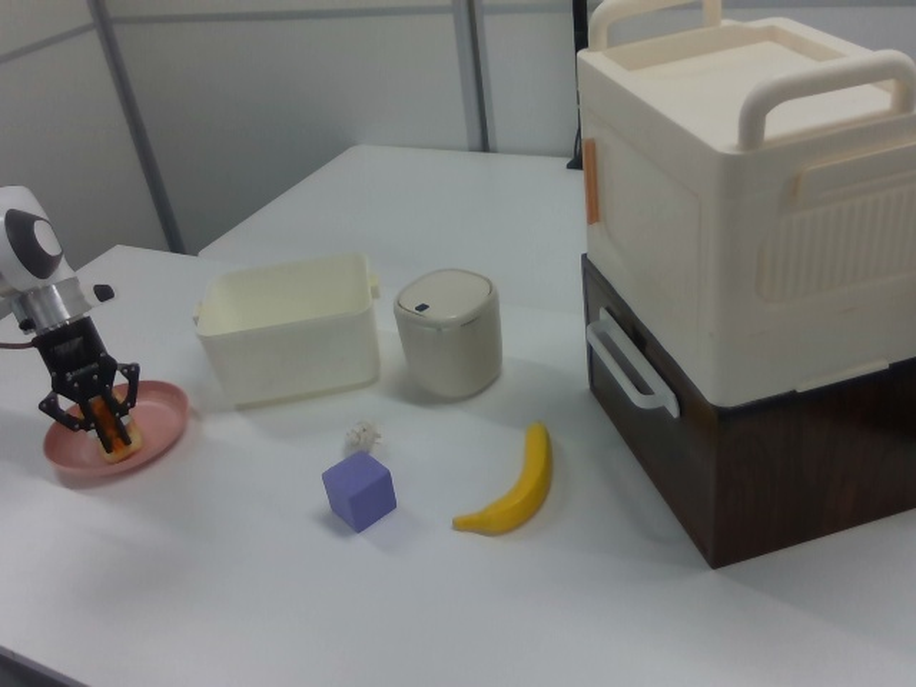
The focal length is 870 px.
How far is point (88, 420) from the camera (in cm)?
114.7
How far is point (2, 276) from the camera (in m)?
1.00
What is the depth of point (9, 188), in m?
1.07
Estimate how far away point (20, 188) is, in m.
1.09
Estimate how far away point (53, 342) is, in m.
1.10
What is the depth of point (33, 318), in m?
1.09
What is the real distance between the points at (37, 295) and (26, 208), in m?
0.11
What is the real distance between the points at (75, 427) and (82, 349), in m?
0.11
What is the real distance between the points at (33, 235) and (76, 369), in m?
0.20
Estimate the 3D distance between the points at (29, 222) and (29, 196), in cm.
10.1
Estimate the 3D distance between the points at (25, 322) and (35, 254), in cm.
12.4
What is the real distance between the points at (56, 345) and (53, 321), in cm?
3.3
